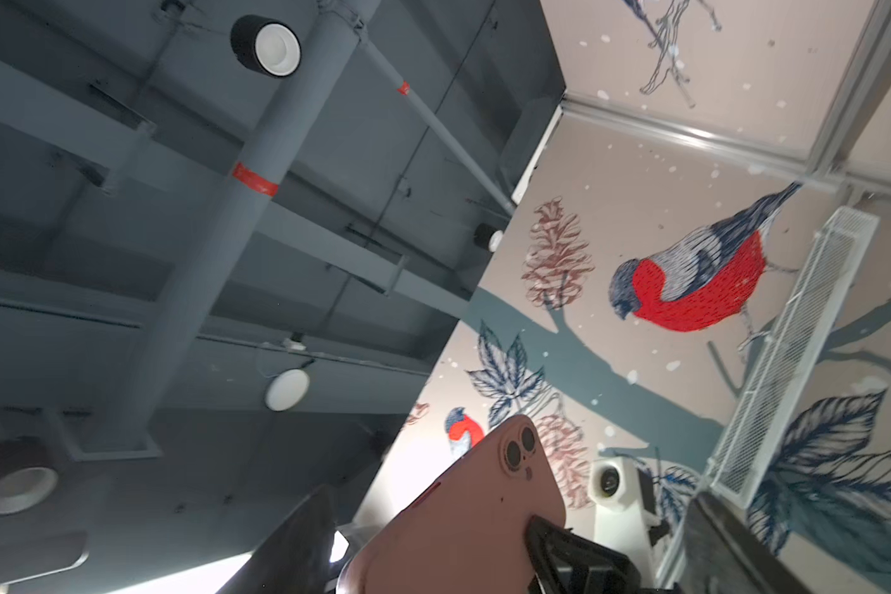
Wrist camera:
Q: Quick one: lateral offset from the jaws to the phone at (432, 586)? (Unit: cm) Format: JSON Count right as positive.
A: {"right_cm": -3.2}
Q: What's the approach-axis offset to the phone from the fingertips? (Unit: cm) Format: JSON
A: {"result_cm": 4.7}
